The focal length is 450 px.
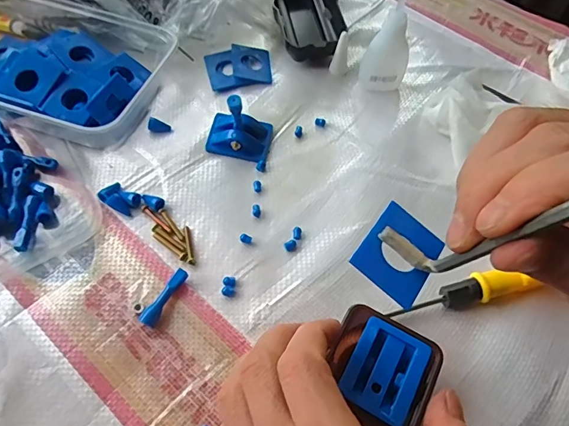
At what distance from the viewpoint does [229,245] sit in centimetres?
28.5

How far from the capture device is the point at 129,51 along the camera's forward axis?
1.163 feet

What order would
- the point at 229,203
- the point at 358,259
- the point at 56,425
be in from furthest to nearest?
the point at 229,203
the point at 56,425
the point at 358,259

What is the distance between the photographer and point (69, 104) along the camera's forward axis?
314mm

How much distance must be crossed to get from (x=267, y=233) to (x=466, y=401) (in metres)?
0.15

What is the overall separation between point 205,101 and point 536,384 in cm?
29.0

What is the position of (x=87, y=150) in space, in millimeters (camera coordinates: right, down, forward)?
(-141, -45, 318)

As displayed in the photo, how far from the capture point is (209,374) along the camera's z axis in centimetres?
24.4

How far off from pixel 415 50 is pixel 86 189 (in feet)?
0.96

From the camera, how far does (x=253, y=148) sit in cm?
31.9

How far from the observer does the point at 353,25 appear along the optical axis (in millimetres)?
405

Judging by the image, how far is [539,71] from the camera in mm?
378

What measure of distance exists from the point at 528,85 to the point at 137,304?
348 millimetres

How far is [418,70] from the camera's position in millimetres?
376

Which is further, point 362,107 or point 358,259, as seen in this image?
point 362,107

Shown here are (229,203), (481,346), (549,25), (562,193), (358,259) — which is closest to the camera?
(562,193)

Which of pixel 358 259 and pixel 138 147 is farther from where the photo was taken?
pixel 138 147

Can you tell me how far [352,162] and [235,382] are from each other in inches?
7.17

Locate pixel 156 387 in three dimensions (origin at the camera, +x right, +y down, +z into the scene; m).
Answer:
(-0.069, 0.094, 0.240)

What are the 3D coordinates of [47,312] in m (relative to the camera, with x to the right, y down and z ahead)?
(-0.138, 0.058, 0.260)

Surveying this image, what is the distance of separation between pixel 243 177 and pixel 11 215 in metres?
0.15

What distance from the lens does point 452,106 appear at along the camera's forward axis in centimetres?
31.7

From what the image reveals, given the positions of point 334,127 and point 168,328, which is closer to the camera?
point 168,328
